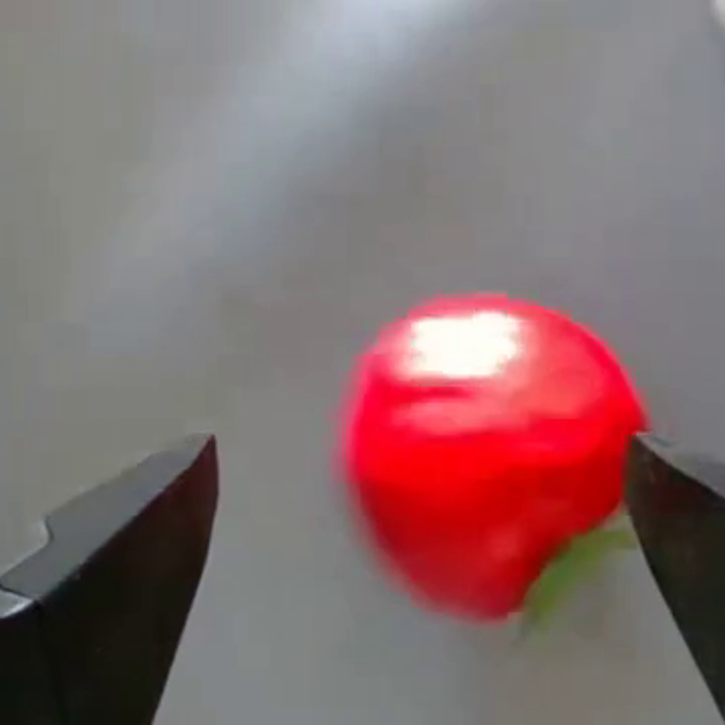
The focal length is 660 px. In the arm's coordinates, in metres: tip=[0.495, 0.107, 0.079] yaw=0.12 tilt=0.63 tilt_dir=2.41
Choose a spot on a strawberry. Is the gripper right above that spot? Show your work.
Strawberry: pixel (484, 474)
Spot straight below the gripper: (474, 468)
Gap right in the image ≈ 0.001 m
Gap up in the image ≈ -0.001 m
Image right, in the arm's axes = (cos(yaw), sin(yaw)) = (cos(0.12), sin(0.12)) = (0.993, 0.120)
Image up, in the arm's axes = (-sin(yaw), cos(yaw)) = (-0.120, 0.993)
Move = gap right × image right + gap up × image up = 0.001 × (0.993, 0.120) + (-0.001) × (-0.120, 0.993) = (0.001, -0.001) m
Target = tip + move = (0.495, 0.107) + (0.001, -0.001) = (0.496, 0.106) m
Distance to move = √(0.001² + (-0.001)²) = 0.001 m
Lined up (within 0.02 m)? 0.001 < 0.02, so yes
